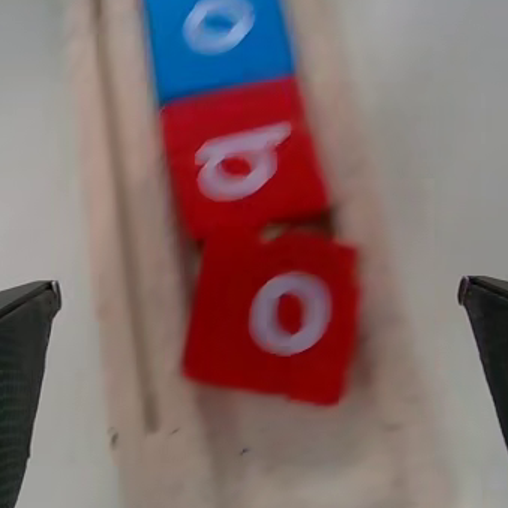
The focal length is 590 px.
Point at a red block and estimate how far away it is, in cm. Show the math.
Pixel: (240, 153)
Edges: (171, 173), (312, 145)
Span in the image = sqrt((312 - 171)^2 + (173 - 145)^2) = 144 px
Actual span ≈ 3.1 cm
Depth = focal length * actual span / span in the image = 590 * 3.1 / 144 = 12.7 cm
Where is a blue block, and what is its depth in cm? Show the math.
Pixel: (218, 26)
Edges: (150, 42), (282, 16)
Span in the image = sqrt((282 - 150)^2 + (42 - 16)^2) = 135 px
Actual span ≈ 3.2 cm
Depth = focal length * actual span / span in the image = 590 * 3.2 / 135 = 14.0 cm
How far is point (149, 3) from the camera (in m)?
0.14
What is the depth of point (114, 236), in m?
0.13
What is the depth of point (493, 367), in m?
0.09
